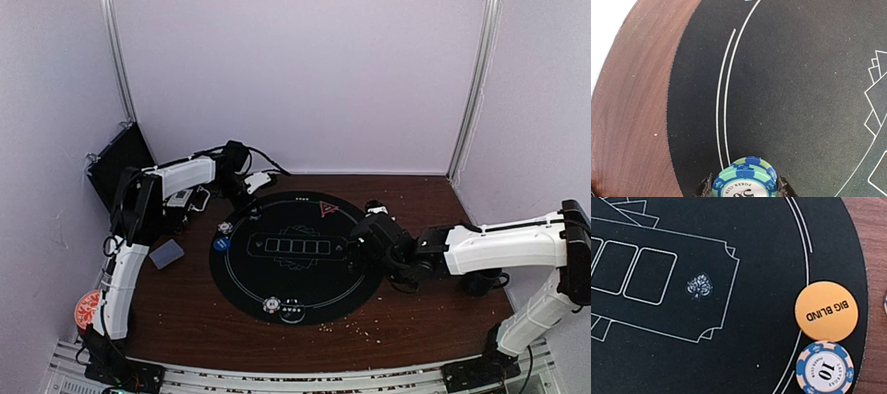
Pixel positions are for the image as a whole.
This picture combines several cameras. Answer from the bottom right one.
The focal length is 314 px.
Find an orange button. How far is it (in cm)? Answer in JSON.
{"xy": [826, 309], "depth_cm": 23.0}
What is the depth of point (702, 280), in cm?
23.8
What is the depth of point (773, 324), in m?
0.23
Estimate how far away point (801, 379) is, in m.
0.20
